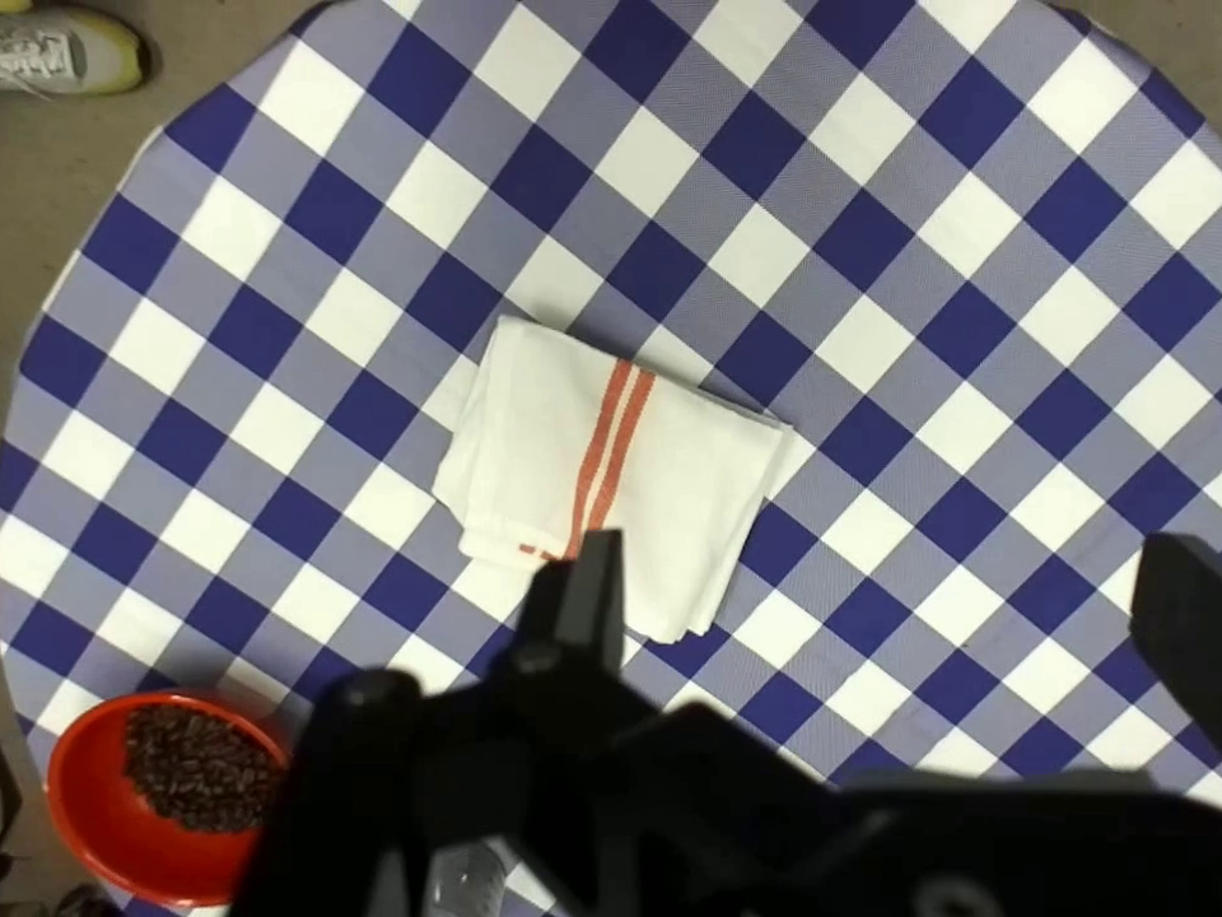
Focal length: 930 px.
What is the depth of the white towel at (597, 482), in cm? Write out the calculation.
Physical size: about 19.1 cm
Edges: (457, 425), (743, 542)
Apparent size = sqrt((743 - 457)^2 + (542 - 425)^2) = 309 px
Depth = focal length * physical size / apparent size = 930 * 19.1 / 309 = 57.5 cm
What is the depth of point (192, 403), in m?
0.57
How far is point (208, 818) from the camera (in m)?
0.65
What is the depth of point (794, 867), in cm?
7.8
